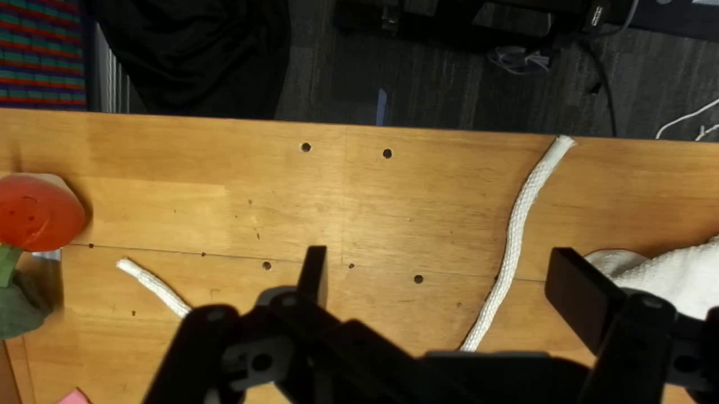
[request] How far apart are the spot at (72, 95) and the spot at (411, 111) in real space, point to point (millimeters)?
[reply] ~888 millimeters
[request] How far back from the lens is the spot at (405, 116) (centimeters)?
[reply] ~112.6 centimeters
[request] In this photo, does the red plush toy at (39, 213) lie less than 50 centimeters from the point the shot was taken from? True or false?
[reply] True
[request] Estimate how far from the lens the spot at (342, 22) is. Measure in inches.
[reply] ~42.7 inches
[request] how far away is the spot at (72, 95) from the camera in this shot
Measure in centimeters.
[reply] ~107.1 centimeters
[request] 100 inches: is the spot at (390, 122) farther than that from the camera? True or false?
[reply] False
